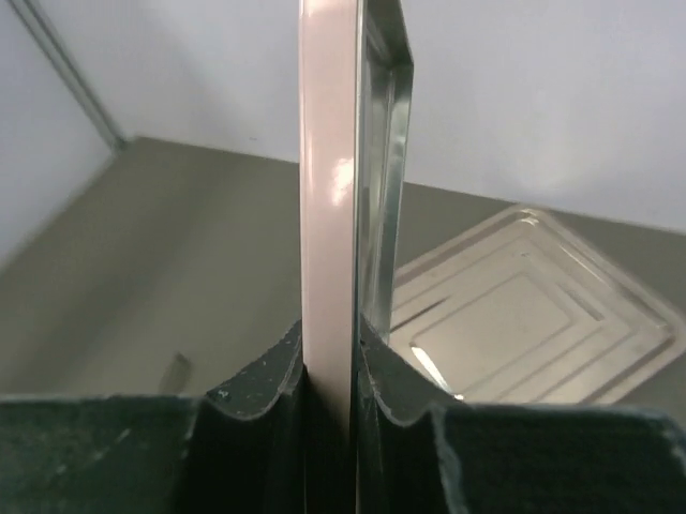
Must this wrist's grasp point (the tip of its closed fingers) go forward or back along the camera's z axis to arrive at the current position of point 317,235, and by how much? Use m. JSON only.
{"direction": "back", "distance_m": 0.062}

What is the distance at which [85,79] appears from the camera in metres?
0.76

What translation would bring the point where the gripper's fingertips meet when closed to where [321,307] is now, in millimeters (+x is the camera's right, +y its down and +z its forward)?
(-1, -10, -60)

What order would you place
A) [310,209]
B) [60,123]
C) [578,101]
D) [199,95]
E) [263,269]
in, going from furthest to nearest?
[60,123] > [199,95] > [263,269] > [578,101] > [310,209]

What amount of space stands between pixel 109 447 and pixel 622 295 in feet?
1.90

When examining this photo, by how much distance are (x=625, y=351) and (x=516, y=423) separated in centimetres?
51.8

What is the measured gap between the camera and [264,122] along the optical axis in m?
0.69

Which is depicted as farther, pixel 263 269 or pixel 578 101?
pixel 263 269

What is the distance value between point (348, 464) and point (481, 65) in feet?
1.62

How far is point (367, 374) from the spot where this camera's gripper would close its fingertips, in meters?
0.06

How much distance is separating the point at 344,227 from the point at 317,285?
0.045 feet

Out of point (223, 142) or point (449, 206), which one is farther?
point (223, 142)

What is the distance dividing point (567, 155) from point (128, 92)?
0.74 m

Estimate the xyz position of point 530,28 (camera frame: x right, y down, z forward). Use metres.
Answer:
(0.192, -0.239, 0.427)

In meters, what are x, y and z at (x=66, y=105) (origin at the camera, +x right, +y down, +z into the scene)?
(-0.500, -0.282, 0.753)

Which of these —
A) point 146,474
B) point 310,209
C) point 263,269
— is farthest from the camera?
point 263,269

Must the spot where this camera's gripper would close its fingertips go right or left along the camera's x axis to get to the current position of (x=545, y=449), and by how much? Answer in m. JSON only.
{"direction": "right", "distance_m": 0.019}

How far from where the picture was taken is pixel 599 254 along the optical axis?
0.53 m

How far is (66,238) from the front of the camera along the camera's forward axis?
2.270 ft

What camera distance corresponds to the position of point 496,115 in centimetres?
51.5

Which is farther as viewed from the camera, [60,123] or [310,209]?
[60,123]

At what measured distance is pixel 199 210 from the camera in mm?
687

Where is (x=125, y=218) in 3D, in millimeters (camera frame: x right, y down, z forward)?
(-364, -70, 700)

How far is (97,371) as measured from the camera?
526 mm

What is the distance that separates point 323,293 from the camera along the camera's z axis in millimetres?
89

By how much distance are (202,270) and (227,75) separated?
0.987 feet

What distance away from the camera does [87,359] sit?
54.0cm
